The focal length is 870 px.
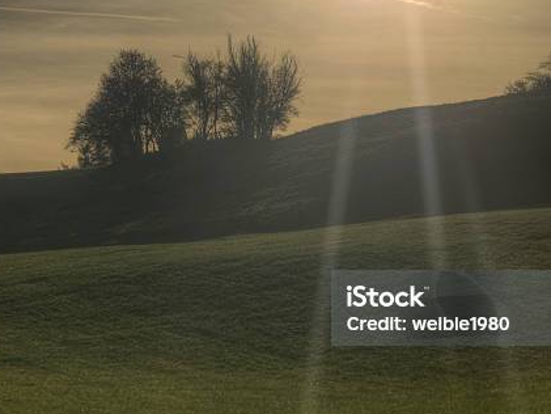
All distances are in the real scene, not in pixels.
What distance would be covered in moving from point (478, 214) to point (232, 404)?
148 feet

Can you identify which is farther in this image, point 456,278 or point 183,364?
point 456,278

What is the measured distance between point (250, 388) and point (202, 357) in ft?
22.9

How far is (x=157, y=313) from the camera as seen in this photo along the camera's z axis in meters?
47.8

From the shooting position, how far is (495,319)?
4298 cm

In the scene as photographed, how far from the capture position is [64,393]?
3092 cm

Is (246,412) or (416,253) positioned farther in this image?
(416,253)

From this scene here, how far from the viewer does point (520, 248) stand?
5376 centimetres

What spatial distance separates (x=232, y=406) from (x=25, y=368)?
43.4ft

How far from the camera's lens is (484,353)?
39067 mm

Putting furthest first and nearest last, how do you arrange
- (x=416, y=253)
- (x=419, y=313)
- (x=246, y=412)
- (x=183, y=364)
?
(x=416, y=253) → (x=419, y=313) → (x=183, y=364) → (x=246, y=412)

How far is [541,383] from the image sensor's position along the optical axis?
3399 cm

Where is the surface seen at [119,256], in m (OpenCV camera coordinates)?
(-11.87, 3.74, 66.18)

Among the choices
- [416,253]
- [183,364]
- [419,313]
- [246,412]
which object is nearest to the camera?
[246,412]

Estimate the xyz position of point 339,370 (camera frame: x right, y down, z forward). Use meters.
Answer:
(2.76, 7.01, 37.47)

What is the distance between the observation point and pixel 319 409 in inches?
1114

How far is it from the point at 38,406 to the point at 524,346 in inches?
885

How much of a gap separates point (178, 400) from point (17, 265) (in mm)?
39718

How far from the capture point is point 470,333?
139 feet

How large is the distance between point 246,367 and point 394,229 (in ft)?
96.3

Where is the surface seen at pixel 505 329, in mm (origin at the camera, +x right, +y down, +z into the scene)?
(10949, 5822, 41575)

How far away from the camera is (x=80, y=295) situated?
52.3 meters

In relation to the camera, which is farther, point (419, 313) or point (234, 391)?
point (419, 313)
